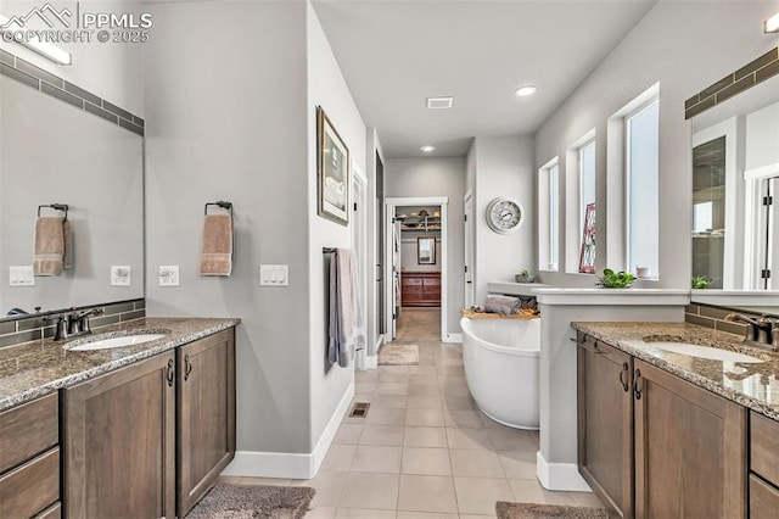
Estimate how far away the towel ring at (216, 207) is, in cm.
208.6
